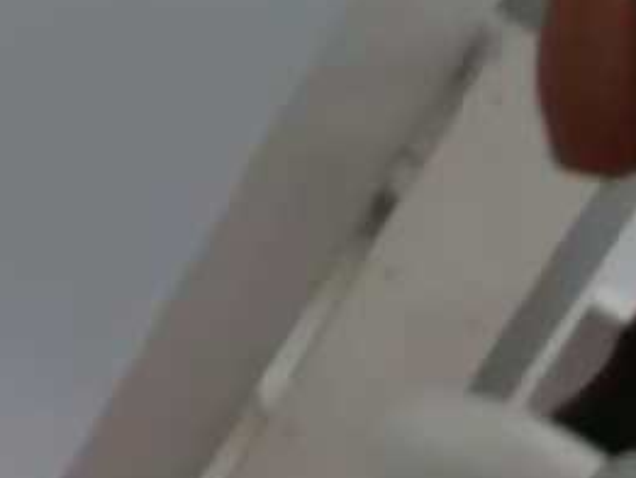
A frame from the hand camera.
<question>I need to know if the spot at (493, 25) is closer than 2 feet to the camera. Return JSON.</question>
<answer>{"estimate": false}</answer>
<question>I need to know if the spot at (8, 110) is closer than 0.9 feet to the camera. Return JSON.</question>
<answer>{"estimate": false}</answer>
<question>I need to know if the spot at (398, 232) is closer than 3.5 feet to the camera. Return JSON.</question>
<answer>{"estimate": false}</answer>
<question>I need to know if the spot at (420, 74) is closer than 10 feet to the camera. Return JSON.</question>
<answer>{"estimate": true}</answer>
